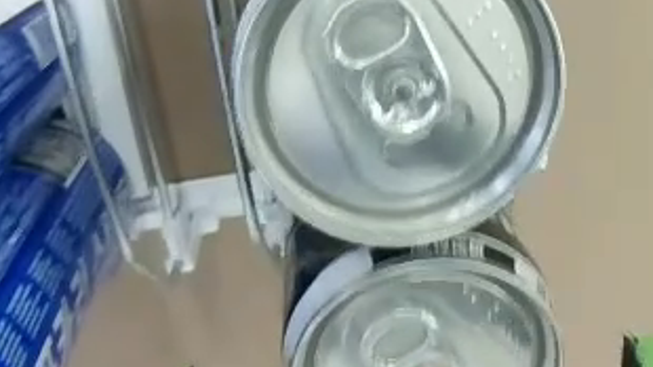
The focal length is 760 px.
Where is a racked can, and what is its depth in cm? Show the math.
Position in the image: (424, 349)
Opposite edges: (285, 353), (559, 344)
Size in pixels = sqrt((559 - 285)^2 + (353 - 344)^2) = 274 px
Actual size: about 5.3 cm
Distance from the camera = focal length * actual size / size in pixels = 760 * 5.3 / 274 = 14.7 cm
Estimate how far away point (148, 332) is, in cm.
30.2
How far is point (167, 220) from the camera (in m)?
0.274
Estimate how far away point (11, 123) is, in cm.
18.3
